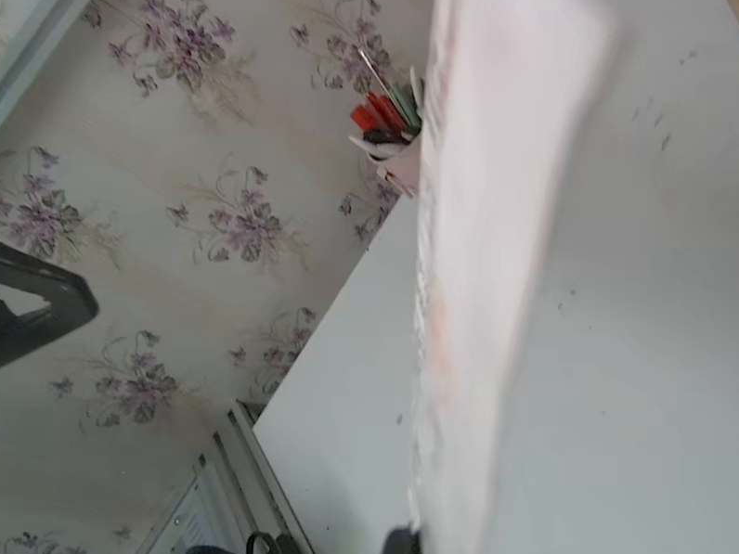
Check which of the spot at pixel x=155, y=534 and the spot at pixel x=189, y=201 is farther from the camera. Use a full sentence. Comparing the spot at pixel x=189, y=201 and the spot at pixel x=155, y=534, the more distant object is the spot at pixel x=155, y=534.
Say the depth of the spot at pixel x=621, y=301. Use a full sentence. The range from the camera to the spot at pixel x=621, y=301 is 0.464 m.
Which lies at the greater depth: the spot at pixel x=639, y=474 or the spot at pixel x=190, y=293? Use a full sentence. Between the spot at pixel x=639, y=474 and the spot at pixel x=190, y=293, the object deeper in the scene is the spot at pixel x=190, y=293.
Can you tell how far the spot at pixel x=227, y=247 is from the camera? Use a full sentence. The image puts the spot at pixel x=227, y=247 at a depth of 0.741 m.
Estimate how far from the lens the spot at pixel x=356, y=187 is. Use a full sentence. The camera sees the spot at pixel x=356, y=187 at a depth of 0.785 m.
